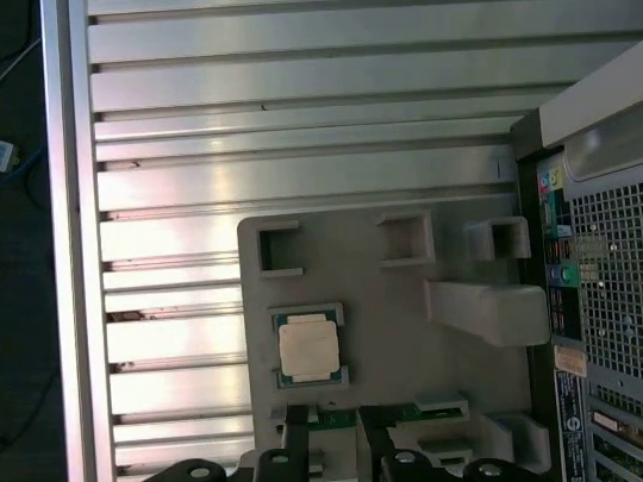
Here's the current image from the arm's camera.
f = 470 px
farther from camera (the point at [598, 111] vs the point at [77, 37])	the point at [77, 37]
Euclidean distance the point at [77, 37] to the point at [314, 210]	23 cm
the point at [314, 210] observed depth	37 cm
depth reading for the point at [479, 285]	27 cm
depth to the point at [29, 430]	110 cm
the point at [29, 430] / the point at [598, 111] distance	131 cm
3D distance between the point at [479, 285] and the point at [117, 151]	28 cm
